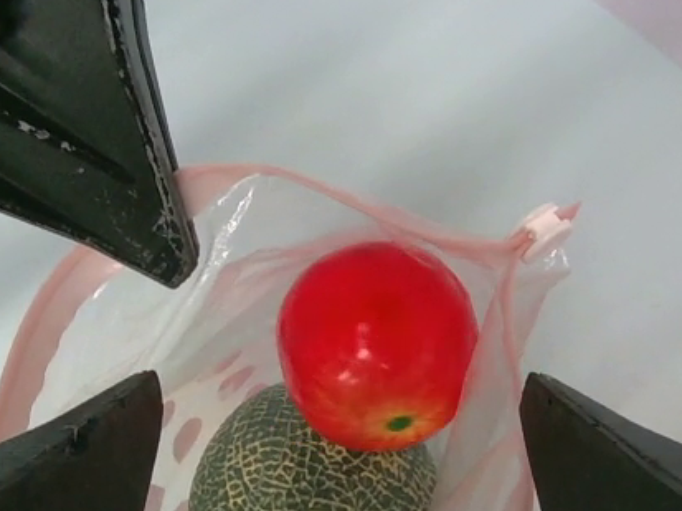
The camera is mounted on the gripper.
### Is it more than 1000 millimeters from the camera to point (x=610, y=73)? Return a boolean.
false

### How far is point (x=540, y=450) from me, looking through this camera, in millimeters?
132 millimeters

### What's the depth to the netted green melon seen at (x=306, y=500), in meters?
0.241 meters

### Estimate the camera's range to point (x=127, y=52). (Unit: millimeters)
162 millimeters

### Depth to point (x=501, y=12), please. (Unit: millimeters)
585 millimeters

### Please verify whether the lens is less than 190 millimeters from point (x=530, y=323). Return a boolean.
false

